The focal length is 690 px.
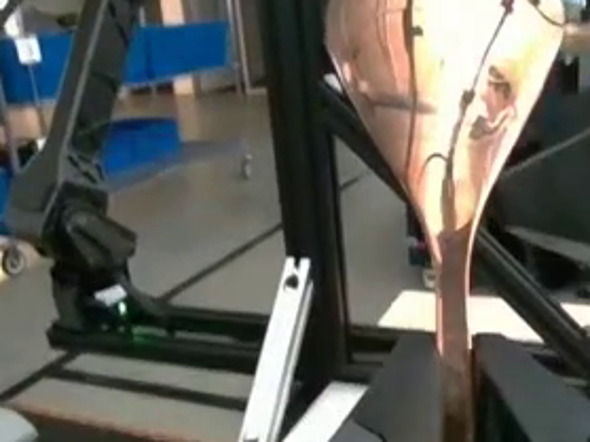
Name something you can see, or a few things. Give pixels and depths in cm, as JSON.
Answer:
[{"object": "spoon", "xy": [447, 91], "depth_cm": 10.4}]

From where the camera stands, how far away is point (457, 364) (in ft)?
0.296

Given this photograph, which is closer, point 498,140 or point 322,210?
point 498,140

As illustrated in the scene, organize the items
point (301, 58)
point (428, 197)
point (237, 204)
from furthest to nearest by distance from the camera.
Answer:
point (237, 204) → point (301, 58) → point (428, 197)

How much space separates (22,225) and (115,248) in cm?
7.4

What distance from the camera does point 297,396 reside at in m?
0.516

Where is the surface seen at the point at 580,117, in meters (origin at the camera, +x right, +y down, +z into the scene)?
(0.083, -0.030, 0.189)

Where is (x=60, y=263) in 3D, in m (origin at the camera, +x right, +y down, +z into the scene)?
(-0.199, 0.037, 0.623)

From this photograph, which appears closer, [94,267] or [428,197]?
[428,197]

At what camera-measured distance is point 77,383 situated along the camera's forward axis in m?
2.338

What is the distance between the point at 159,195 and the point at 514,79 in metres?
4.253

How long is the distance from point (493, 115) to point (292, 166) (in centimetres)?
38.2

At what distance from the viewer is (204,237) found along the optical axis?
3522mm

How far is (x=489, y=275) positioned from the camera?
0.451 metres

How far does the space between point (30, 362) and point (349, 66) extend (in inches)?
102.97

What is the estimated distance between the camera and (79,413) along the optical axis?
2.156 meters

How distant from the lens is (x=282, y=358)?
0.477 meters

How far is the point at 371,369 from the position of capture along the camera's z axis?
1.705ft
